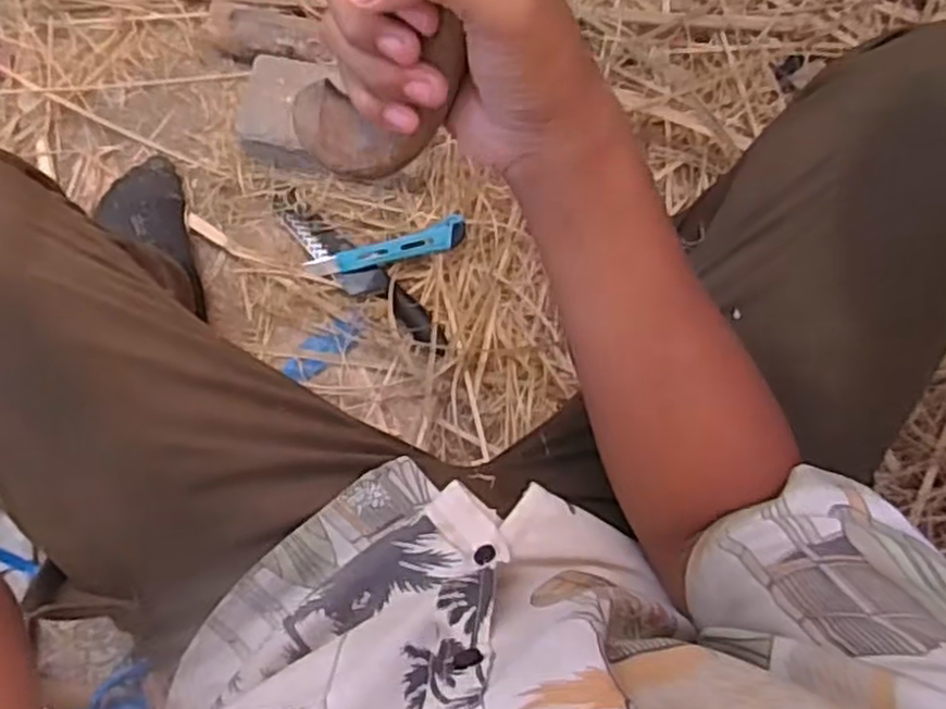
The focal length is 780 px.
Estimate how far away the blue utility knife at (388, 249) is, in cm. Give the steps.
Opposite edges: (308, 271), (465, 221)
True size across the line of sight ≈ 17.5 cm
Apparent size = √((465 − 308)² + (271 − 221)²) = 165 px
Distance from the camera = focal length × true size ÷ apparent size = 780 × 17.5 ÷ 165 = 82.7 cm
